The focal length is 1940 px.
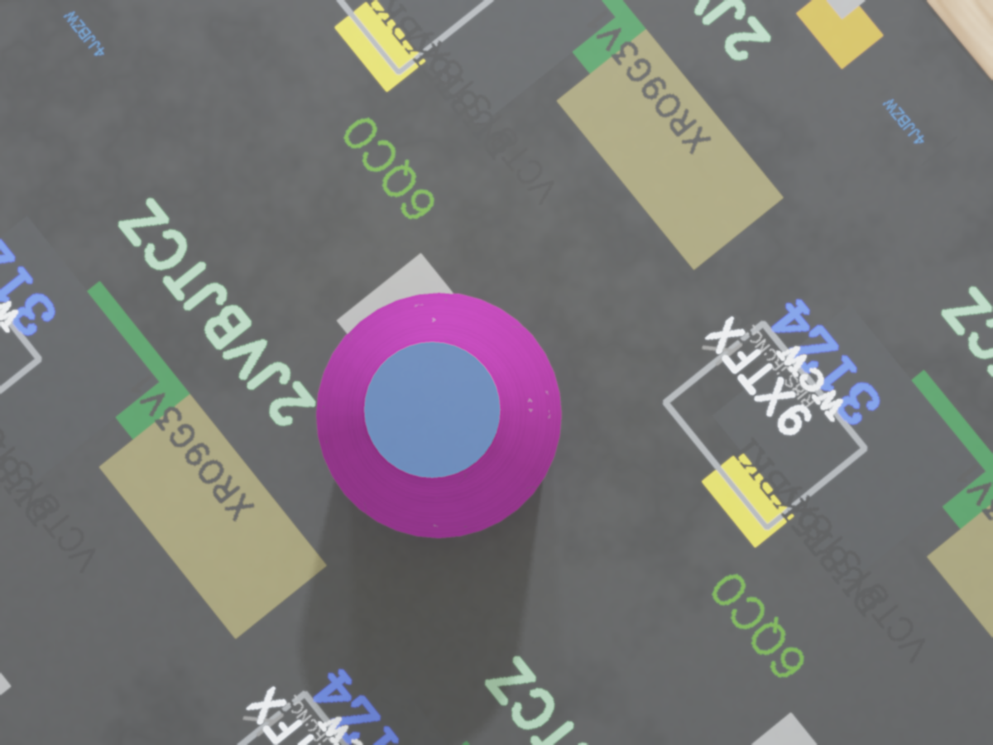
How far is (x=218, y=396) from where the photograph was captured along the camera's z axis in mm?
586

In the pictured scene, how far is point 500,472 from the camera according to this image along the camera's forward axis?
0.459m

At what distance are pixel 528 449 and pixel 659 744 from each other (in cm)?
15.5

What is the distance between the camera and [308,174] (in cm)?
58.9

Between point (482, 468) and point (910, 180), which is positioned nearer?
point (482, 468)

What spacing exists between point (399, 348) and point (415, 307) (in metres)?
0.021

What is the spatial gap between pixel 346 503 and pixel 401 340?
13.8 cm

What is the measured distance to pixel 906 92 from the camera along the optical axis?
590 mm

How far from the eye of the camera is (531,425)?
46.3 cm

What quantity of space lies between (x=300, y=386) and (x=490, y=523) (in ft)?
0.426

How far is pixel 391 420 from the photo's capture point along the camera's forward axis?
0.429 meters

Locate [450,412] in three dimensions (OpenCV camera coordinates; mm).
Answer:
(-10, 9, 429)

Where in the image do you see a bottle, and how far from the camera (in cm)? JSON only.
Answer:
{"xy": [438, 415], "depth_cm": 42.9}

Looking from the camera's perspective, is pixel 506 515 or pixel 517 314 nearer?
pixel 506 515

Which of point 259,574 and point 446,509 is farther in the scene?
point 259,574

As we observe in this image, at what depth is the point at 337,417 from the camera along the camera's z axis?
18.33 inches

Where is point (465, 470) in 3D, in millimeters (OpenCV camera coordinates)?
(-7, 23, 449)

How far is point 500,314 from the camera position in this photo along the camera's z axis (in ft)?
1.560
